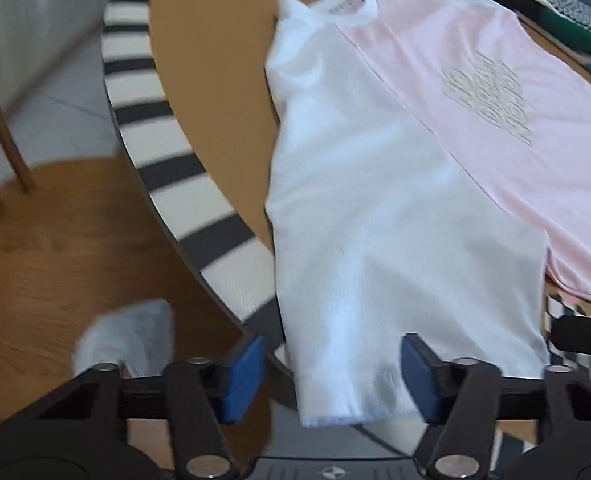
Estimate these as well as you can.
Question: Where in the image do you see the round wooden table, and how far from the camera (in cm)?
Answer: (216, 31), 29.5 centimetres

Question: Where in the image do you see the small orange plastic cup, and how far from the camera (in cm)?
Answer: I can't tell, because I don't see any small orange plastic cup.

